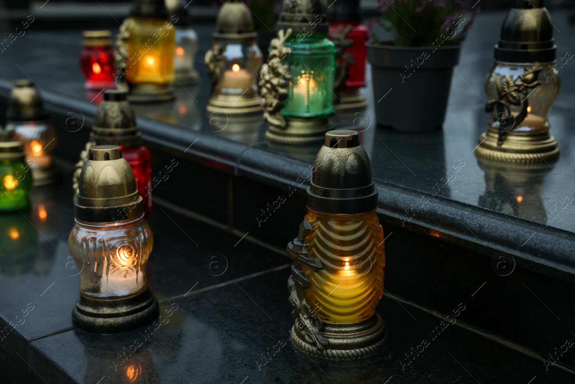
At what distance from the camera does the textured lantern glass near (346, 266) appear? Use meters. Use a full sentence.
From the lens, the textured lantern glass near (346, 266) is about 1.085 m away.

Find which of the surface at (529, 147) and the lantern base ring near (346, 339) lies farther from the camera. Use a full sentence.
In terms of distance to the camera, between the surface at (529, 147) and the lantern base ring near (346, 339) the larger belongs to the surface at (529, 147).

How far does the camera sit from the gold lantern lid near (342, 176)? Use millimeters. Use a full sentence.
The camera sees the gold lantern lid near (342, 176) at a depth of 1054 mm.

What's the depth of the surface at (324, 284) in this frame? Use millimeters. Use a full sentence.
In camera coordinates, the surface at (324, 284) has a depth of 1092 mm.

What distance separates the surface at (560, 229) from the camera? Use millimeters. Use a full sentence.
Along the camera's viewing axis, the surface at (560, 229) is 1083 mm out.

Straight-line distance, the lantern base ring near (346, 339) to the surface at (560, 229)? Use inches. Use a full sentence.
The lantern base ring near (346, 339) and the surface at (560, 229) sit about 10.0 in from each other.

